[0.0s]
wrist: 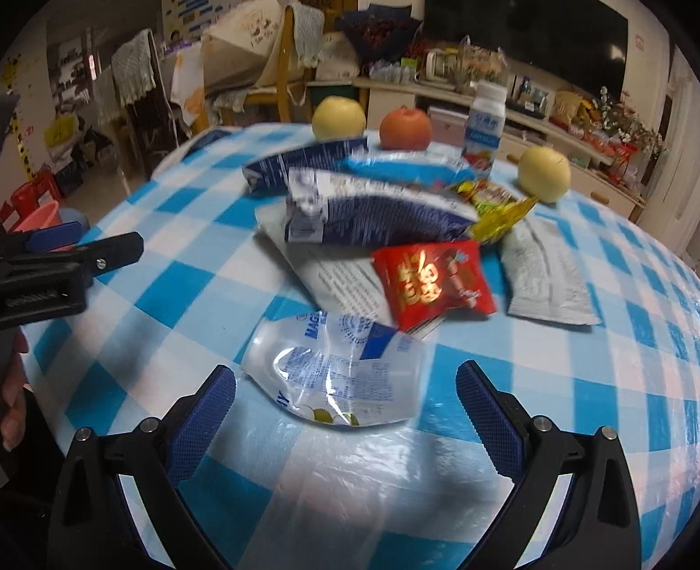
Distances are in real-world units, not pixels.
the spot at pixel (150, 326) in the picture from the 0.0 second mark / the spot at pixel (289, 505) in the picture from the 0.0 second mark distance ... 15.2 centimetres.
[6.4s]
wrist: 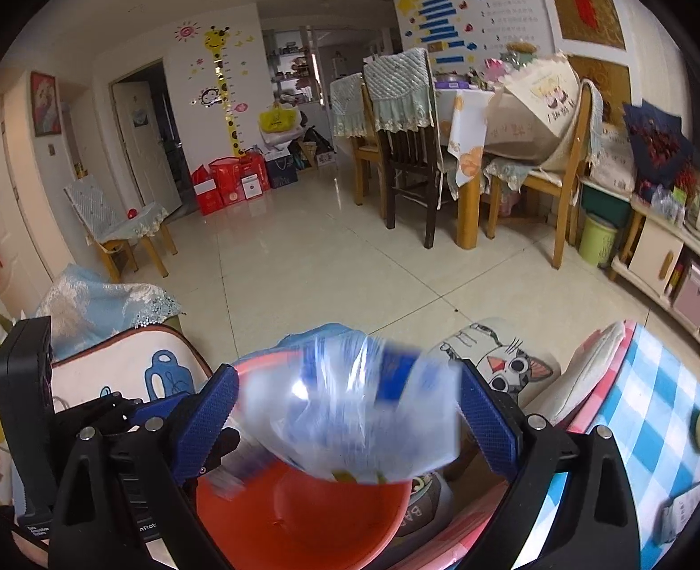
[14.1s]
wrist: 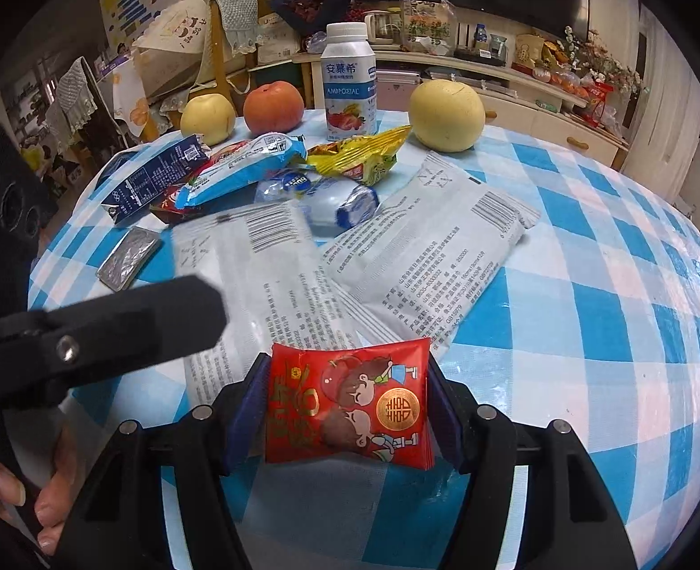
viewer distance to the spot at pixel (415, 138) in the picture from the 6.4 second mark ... 108.1 centimetres.
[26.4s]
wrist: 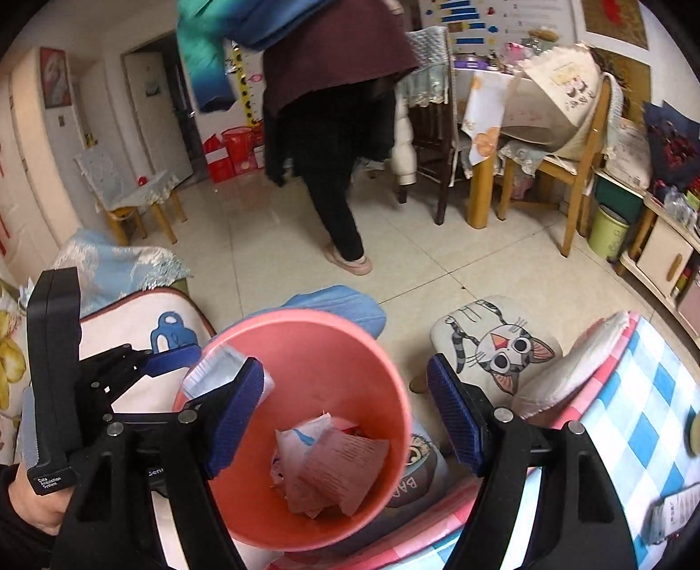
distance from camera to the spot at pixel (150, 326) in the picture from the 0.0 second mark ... 16.0 centimetres.
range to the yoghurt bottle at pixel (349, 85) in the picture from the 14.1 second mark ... 21.5 centimetres.
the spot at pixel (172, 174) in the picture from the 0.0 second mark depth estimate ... 33.0 centimetres.
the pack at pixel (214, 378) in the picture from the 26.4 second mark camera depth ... 21.5 centimetres.
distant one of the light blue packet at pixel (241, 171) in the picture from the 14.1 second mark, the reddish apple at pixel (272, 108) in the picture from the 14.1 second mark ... The reddish apple.
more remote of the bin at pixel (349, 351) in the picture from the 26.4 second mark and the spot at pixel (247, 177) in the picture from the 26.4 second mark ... The spot at pixel (247, 177) in the picture from the 26.4 second mark.
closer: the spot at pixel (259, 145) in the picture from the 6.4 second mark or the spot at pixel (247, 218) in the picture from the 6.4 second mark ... The spot at pixel (247, 218) in the picture from the 6.4 second mark.
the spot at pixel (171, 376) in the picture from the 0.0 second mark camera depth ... 13.8 centimetres.
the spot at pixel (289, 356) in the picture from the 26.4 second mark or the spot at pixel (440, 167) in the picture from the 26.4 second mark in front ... The spot at pixel (289, 356) in the picture from the 26.4 second mark.
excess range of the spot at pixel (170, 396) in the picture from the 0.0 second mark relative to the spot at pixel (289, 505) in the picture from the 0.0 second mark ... 3.1 centimetres.
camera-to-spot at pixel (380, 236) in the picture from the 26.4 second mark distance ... 128.6 centimetres.
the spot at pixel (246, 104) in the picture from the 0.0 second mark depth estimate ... 118.1 centimetres.
